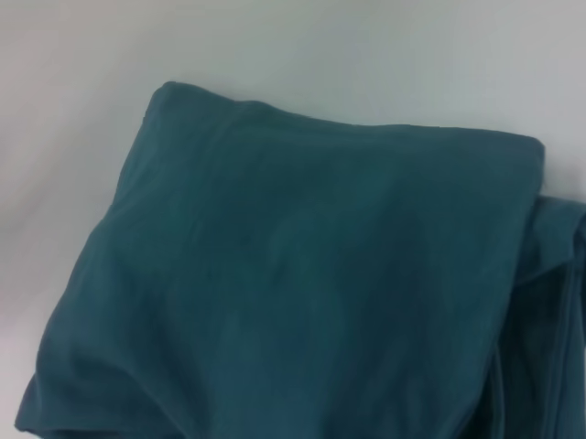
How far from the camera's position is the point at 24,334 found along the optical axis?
1.102 feet

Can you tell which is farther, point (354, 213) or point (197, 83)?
point (197, 83)

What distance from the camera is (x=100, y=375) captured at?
0.271 m

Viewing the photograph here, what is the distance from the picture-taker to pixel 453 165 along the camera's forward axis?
28.7 centimetres

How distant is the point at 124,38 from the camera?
0.415 meters

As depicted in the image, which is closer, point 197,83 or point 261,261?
point 261,261

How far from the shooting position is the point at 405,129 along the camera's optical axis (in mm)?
312

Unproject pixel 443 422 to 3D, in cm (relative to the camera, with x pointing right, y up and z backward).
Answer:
(6.1, -8.5, -23.4)

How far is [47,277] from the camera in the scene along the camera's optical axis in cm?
34.8

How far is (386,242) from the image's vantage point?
0.884ft

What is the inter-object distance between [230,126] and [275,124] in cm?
2.6

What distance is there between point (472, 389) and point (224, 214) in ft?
0.478

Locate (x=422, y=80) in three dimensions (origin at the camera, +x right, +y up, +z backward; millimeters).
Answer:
(75, 86, -339)

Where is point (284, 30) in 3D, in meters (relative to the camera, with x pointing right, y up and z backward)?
(-0.010, 0.130, -0.381)

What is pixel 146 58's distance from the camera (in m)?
0.401

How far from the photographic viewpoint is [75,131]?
1.280ft

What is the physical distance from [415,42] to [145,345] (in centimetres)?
24.1

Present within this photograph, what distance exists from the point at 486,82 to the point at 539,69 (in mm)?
30

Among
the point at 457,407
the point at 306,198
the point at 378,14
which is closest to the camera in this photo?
the point at 457,407

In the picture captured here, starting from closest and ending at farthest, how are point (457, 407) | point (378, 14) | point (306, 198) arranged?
point (457, 407) < point (306, 198) < point (378, 14)

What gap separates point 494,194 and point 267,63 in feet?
0.589

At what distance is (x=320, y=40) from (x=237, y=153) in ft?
0.369

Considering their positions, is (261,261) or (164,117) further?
(164,117)
